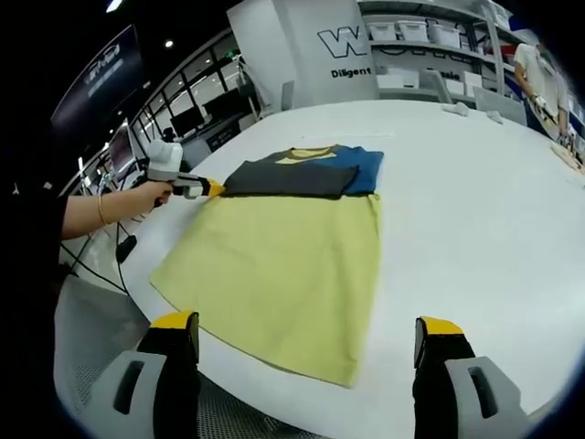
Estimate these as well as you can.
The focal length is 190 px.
(1) Using depth, how far is the spot at pixel (425, 257) from the spot at pixel (335, 387)?
Solution: It comes to 16 cm.
(2) Does the spot at pixel (425, 257) appear deeper in the image than the spot at pixel (175, 180)?
Solution: no
(3) How far away from the viewer does the spot at pixel (265, 70) sit?
Solution: 185 cm or so.
